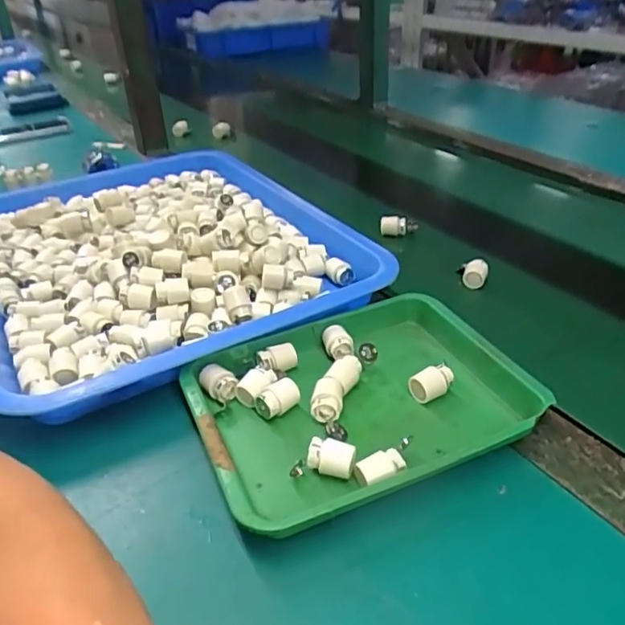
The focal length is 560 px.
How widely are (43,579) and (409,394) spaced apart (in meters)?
0.253

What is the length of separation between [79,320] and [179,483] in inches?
7.73

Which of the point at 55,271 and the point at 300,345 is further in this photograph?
the point at 55,271

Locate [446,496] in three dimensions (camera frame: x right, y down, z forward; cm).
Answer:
(7.9, 10.8, 33.1)

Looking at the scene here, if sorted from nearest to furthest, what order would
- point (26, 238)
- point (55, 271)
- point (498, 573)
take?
1. point (498, 573)
2. point (55, 271)
3. point (26, 238)

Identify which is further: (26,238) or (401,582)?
(26,238)

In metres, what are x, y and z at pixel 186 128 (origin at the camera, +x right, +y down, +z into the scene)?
(-0.237, -0.346, 1.056)

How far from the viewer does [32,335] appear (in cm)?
45.2

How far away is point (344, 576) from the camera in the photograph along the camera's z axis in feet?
0.963

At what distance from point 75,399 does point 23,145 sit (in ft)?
2.912

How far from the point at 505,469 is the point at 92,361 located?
304mm

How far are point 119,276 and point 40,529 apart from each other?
299 mm

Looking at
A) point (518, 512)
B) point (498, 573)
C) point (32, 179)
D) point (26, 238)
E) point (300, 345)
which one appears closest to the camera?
point (498, 573)

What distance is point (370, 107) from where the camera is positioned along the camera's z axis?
1103 mm

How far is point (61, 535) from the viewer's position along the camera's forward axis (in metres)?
0.237

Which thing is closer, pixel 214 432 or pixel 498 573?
pixel 498 573

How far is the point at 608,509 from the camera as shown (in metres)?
0.319

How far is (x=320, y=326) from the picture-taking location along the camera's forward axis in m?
0.449

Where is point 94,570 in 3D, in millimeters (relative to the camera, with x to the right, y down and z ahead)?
(-89, 105, 228)

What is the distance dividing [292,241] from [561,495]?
1.127 ft

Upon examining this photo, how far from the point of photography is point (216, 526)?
324 millimetres

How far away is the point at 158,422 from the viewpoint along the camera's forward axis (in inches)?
15.54

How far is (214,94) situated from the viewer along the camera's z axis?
1753 millimetres
